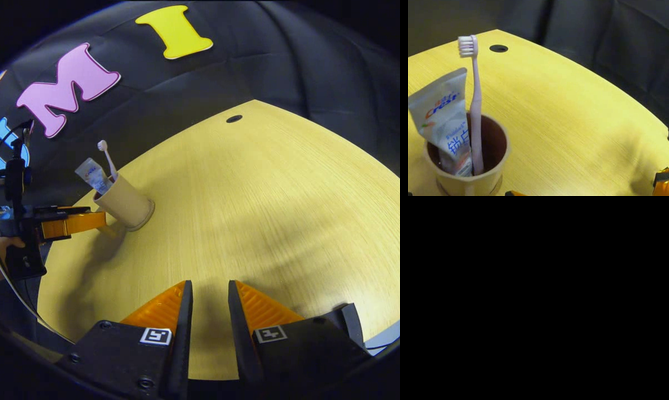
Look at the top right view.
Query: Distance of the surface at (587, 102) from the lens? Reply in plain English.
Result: The surface at (587, 102) sits 39.2 centimetres from the camera.
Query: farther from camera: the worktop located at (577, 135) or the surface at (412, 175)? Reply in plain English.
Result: Comparing the worktop located at (577, 135) with the surface at (412, 175), the object at greater depth is the worktop located at (577, 135).
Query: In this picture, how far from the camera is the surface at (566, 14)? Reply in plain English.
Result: The surface at (566, 14) appears at a camera distance of 67.7 centimetres.
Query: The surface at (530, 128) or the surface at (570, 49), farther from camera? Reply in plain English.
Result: For the surface at (530, 128) versus the surface at (570, 49), the deeper object is the surface at (570, 49).
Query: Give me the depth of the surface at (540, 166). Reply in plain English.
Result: The z-distance from the camera to the surface at (540, 166) is 24.0 centimetres.
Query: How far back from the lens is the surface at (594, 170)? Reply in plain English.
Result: The surface at (594, 170) has a depth from the camera of 26.0 centimetres.
